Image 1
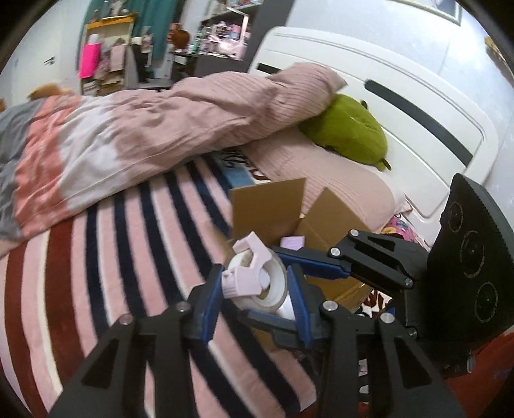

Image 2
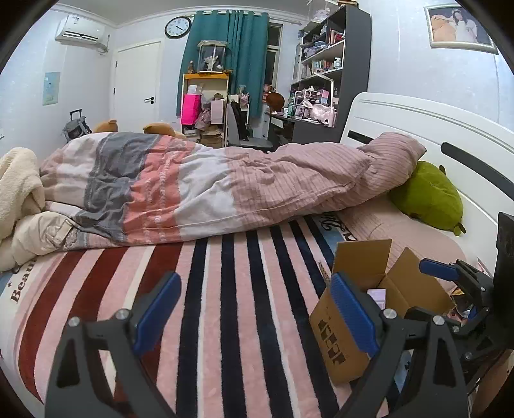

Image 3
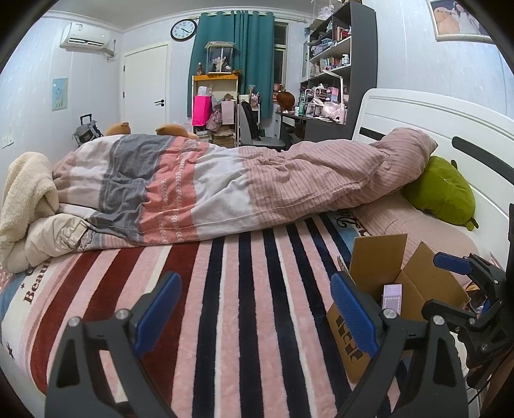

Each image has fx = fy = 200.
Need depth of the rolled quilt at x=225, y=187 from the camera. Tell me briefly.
Around 0.521 m.
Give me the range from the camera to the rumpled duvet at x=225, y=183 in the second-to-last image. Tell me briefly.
Approximately 0.524 m.
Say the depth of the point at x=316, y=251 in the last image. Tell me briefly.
Close to 0.494 m.
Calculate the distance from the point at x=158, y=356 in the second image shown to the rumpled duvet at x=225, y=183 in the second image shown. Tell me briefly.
Around 0.436 m.
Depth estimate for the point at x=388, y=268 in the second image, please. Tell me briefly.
Maybe 0.429 m.
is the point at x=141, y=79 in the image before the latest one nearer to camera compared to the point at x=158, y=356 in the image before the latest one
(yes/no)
no
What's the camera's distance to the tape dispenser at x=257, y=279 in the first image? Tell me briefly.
Depth: 0.103 m.
